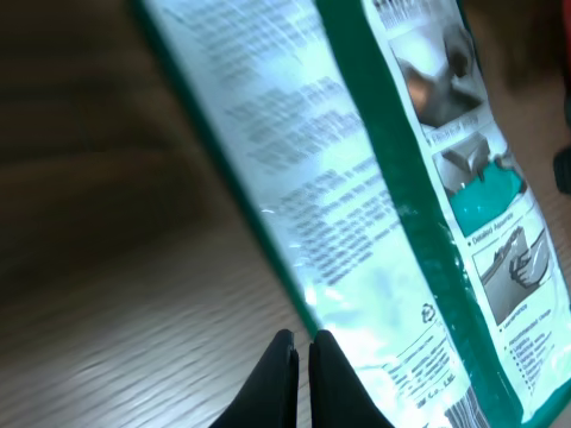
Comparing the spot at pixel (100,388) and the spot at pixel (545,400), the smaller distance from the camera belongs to the spot at pixel (100,388).
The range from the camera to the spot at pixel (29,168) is 11.0 centimetres.
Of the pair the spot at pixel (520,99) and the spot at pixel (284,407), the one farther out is the spot at pixel (520,99).
